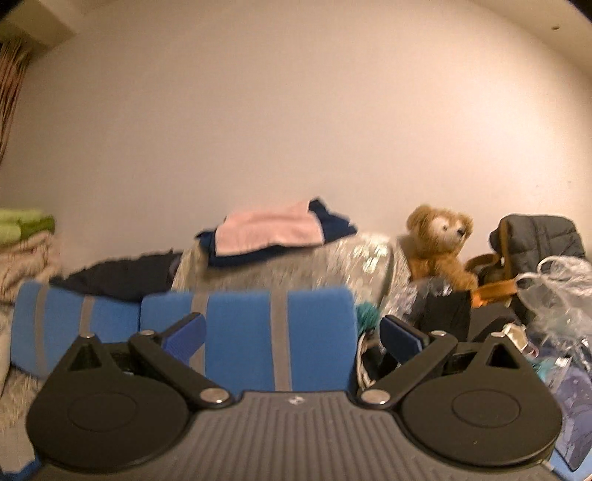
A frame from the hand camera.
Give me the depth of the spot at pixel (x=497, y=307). about 60 centimeters
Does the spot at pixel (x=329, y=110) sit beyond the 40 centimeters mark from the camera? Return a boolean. true
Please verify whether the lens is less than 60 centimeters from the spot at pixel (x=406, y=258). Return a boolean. false
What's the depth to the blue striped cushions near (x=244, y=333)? about 65 centimeters
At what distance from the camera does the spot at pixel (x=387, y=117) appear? about 92 centimeters
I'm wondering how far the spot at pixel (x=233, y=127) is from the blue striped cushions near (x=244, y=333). about 71 centimeters
